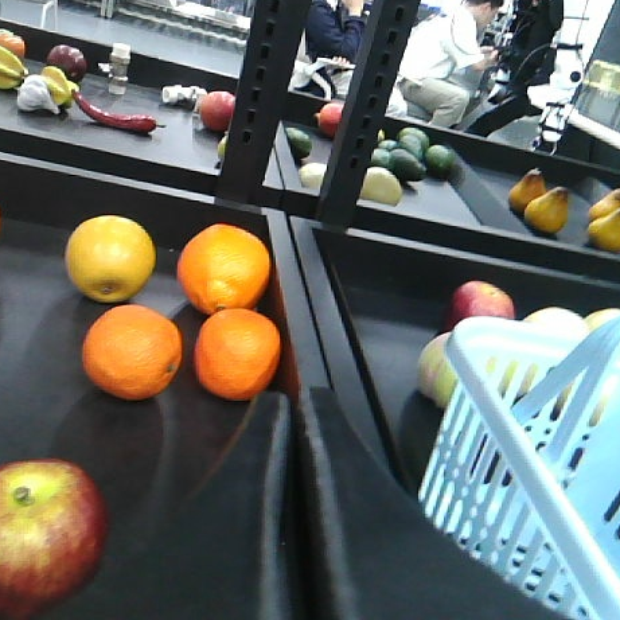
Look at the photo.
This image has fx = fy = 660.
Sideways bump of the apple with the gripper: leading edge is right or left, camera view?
left
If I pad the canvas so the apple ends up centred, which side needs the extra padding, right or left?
left
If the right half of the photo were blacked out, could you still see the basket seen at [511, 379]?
no
